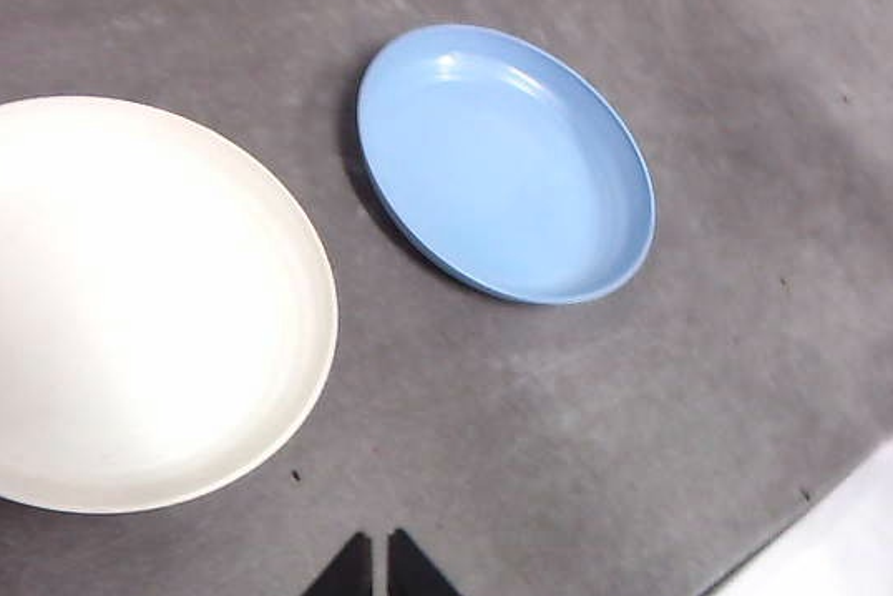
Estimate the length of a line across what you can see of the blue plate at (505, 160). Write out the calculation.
Actual size: about 20.3 cm
Edge pixels: (369, 66), (639, 268)
Size in the image = sqrt((639 - 369)^2 + (268 - 66)^2) = 337 px
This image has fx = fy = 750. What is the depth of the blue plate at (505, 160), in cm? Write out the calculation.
Distance = focal length * actual size / size in the image = 750 * 20.3 / 337 = 45.2 cm
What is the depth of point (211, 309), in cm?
36.2
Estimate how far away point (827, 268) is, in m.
0.568
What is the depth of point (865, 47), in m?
0.734
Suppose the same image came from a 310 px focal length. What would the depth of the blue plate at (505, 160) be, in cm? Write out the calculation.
Distance = focal length * actual size / size in the image = 310 * 20.3 / 337 = 18.7 cm
